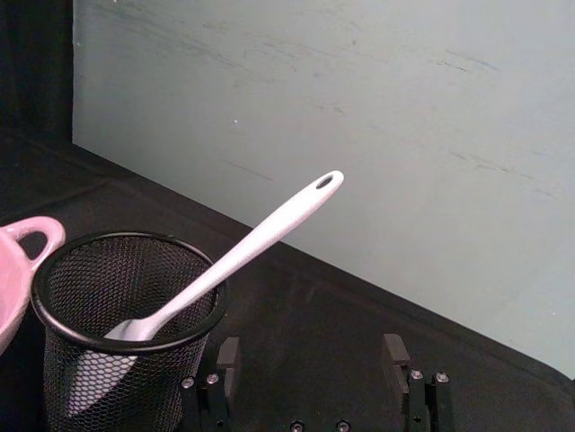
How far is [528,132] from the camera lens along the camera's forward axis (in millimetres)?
598

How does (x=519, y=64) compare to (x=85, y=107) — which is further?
(x=85, y=107)

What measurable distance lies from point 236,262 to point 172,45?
0.69 meters

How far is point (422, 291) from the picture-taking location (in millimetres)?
759

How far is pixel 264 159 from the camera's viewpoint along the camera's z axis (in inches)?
29.83

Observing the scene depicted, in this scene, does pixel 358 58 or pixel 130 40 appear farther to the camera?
pixel 130 40

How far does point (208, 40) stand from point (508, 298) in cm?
79.7

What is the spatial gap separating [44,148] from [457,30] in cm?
64.4

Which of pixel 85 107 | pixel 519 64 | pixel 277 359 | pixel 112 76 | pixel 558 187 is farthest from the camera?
pixel 85 107

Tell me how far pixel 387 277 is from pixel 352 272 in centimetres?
7.6

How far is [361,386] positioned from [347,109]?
510 mm

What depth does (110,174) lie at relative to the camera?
0.45 m

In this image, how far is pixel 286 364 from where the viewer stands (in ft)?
0.98

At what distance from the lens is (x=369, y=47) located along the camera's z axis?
2.036 feet

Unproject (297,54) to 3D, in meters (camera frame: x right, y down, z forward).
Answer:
(0.020, -0.303, 0.660)

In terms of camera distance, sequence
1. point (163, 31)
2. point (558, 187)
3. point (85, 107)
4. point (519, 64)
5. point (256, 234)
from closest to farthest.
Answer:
point (256, 234) → point (519, 64) → point (558, 187) → point (163, 31) → point (85, 107)

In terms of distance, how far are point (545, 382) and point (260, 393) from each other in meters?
0.31

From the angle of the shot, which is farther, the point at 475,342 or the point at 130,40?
the point at 130,40

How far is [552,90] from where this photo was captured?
56.8cm

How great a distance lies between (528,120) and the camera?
0.59 m

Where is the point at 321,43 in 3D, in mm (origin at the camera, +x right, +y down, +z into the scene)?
(62, -315, 642)

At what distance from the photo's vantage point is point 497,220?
0.66m

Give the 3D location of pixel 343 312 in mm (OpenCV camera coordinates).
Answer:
(59, 101, 372)
